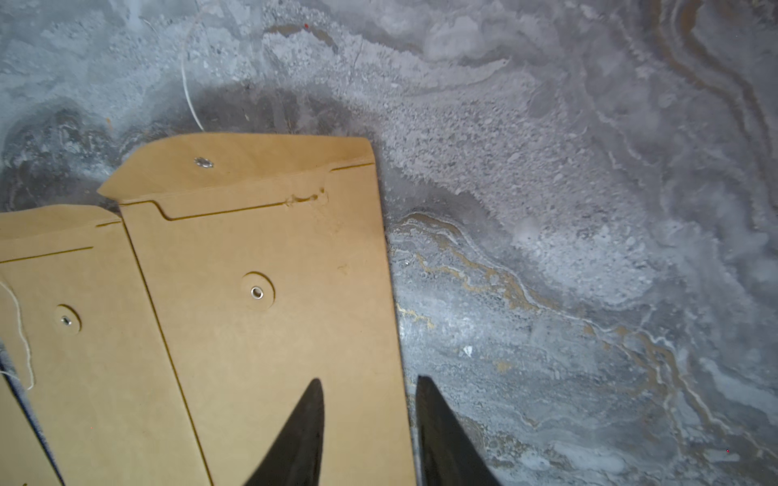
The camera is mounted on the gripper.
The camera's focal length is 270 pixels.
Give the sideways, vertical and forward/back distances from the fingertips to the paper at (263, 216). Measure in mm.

left 66 mm, up 27 mm, forward 87 mm

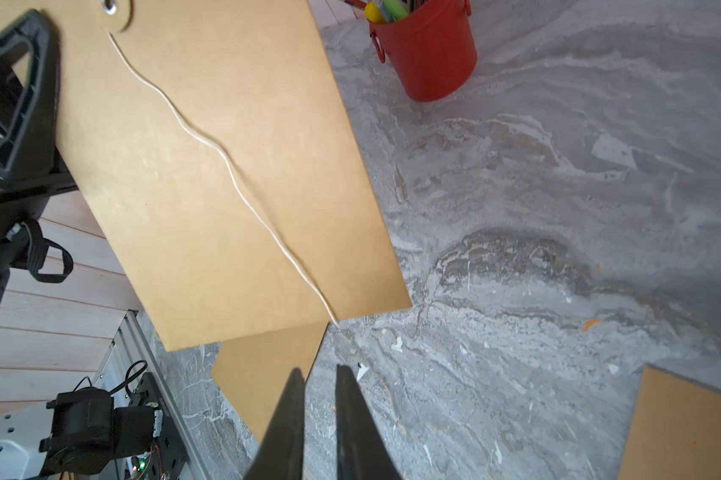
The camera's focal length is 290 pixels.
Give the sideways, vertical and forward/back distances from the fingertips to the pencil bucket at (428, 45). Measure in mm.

right 112 mm, up 109 mm, forward 294 mm

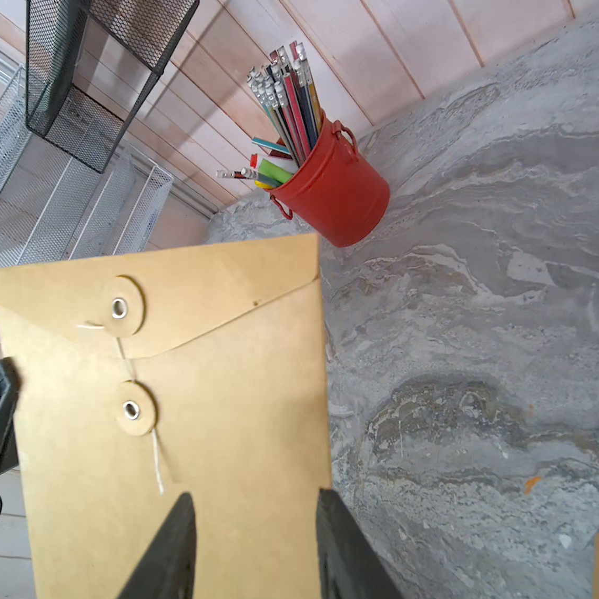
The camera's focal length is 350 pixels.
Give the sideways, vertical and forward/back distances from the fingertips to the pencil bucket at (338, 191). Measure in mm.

right 79 mm, up 27 mm, forward 323 mm

